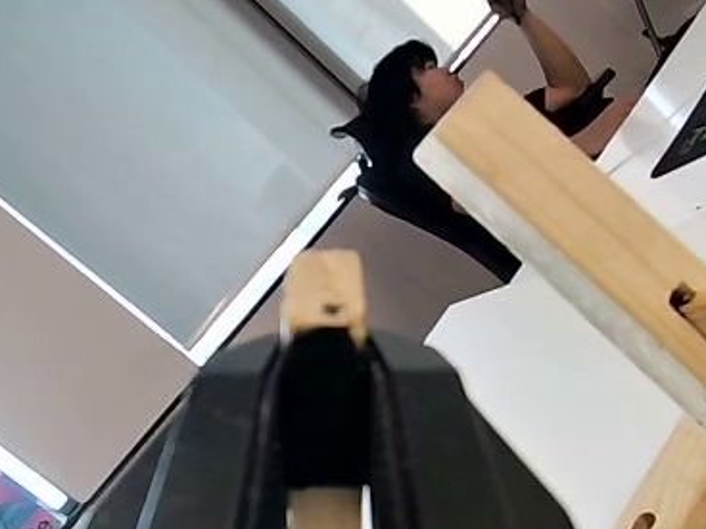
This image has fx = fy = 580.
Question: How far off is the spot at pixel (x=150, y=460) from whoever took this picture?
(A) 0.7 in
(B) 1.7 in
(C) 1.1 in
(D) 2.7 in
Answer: (D) 2.7 in

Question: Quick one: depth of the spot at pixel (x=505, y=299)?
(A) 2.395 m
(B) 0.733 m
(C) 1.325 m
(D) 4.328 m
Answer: (B) 0.733 m

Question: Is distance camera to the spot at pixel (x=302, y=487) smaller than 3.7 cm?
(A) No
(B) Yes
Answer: (A) No

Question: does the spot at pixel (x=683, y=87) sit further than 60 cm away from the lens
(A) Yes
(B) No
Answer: (A) Yes

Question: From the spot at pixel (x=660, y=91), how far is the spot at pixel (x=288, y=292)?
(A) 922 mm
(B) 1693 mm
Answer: (A) 922 mm

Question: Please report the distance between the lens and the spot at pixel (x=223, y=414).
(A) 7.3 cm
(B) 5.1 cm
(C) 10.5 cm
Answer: (A) 7.3 cm

